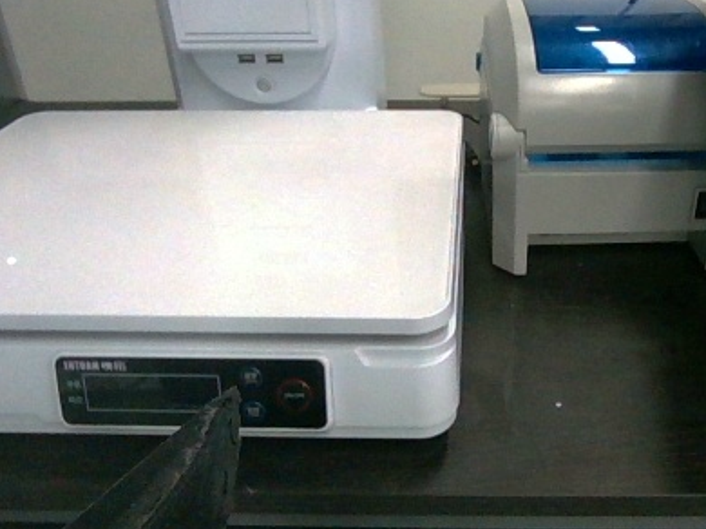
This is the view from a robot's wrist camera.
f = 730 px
Operator: Is the blue-lidded label printer leftward or rightward of the gripper? Tell me briefly.
Robot: That's right.
Operator: After a 90 cm push forward along its pointing axis, is the end effector still shy of the blue-lidded label printer? Return a boolean.
Robot: False
